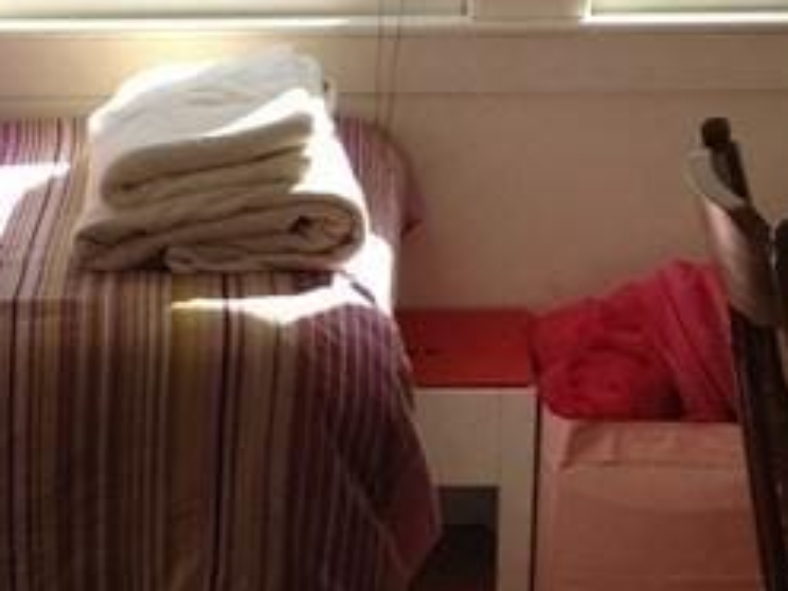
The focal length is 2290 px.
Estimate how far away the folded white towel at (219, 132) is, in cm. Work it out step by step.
Opposite edges: (87, 144), (322, 87)
True size: about 30.0 cm
Apparent size = sqrt((322 - 87)^2 + (144 - 87)^2) = 242 px
Depth = focal length * true size / apparent size = 2290 * 30.0 / 242 = 283.9 cm
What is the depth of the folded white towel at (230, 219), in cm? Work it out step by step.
Opposite edges: (79, 264), (351, 161)
True size: about 34.3 cm
Apparent size = sqrt((351 - 79)^2 + (264 - 161)^2) = 291 px
Depth = focal length * true size / apparent size = 2290 * 34.3 / 291 = 269.9 cm
